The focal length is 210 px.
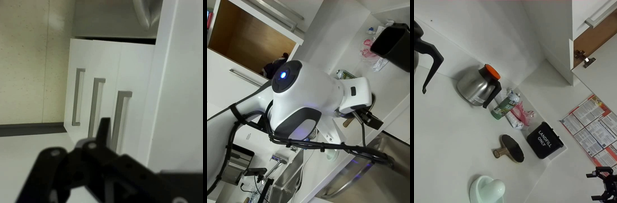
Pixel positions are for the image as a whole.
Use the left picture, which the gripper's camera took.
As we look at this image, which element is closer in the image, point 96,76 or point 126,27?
point 126,27

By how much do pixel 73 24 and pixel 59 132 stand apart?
57.0 centimetres

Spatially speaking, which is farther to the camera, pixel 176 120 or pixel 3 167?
pixel 3 167

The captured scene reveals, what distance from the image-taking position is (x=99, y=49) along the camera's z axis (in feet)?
2.234

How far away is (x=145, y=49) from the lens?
0.424 meters

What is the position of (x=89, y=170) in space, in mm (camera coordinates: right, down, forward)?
(-6, 38, 116)

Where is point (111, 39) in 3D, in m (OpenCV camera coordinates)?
(0.031, -0.188, 0.633)

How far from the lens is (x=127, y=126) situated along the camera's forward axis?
1.622ft

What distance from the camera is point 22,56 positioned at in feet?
3.539

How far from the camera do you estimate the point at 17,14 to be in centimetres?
102.5

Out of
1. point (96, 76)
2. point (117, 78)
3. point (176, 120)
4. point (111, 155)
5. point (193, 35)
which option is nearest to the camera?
point (111, 155)

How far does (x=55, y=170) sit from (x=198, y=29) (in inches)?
14.40

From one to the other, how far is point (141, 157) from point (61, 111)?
875mm

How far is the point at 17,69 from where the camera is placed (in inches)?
42.90

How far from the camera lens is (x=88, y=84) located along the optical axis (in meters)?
0.778

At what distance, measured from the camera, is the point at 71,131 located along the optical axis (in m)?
1.040

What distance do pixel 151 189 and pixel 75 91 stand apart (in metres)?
0.793

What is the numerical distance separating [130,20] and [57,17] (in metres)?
0.727

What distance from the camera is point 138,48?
0.450 m

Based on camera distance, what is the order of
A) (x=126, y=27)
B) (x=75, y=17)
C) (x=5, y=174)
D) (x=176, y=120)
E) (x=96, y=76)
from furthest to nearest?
(x=75, y=17) → (x=5, y=174) → (x=96, y=76) → (x=126, y=27) → (x=176, y=120)

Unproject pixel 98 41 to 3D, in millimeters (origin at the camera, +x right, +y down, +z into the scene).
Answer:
(-10, -198, 685)

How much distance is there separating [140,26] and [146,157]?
27.1 centimetres
